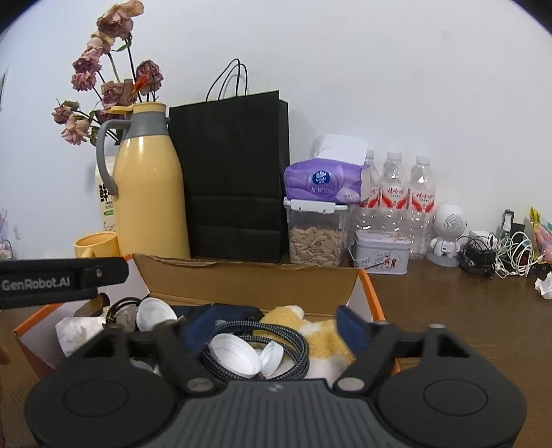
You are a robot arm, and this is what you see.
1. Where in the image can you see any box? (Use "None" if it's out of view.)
column 242, row 279
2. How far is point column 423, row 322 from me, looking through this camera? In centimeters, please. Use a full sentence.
Looking through the camera, point column 423, row 322 is about 29.8 centimeters away.
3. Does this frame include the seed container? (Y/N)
Y
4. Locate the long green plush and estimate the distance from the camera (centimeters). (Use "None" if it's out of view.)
None
